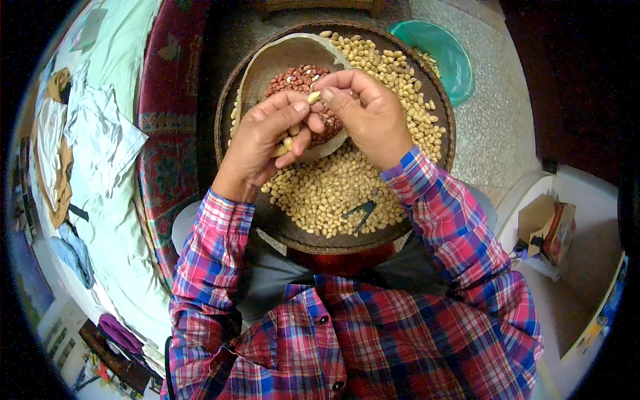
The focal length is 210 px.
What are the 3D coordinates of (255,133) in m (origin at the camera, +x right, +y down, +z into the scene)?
(-0.066, -0.069, 0.186)

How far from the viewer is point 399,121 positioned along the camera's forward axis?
0.585ft

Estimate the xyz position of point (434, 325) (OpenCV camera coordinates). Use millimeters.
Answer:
(136, 146, 186)

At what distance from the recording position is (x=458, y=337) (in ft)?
0.497

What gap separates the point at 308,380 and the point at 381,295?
16.5 cm

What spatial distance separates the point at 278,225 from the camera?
43.4 cm

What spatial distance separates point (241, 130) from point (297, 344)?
0.249 meters

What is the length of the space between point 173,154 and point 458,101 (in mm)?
656

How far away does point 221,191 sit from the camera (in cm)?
21.1

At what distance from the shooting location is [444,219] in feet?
0.635

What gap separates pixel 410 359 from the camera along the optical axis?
0.496ft

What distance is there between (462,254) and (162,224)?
0.476m

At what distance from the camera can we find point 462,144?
2.134 feet

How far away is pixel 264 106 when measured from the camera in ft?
0.677

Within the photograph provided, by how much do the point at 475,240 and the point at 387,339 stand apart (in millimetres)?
158

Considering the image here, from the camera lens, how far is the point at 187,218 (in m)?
0.294

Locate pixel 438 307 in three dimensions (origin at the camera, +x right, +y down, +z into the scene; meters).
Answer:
(0.147, 0.131, 0.201)
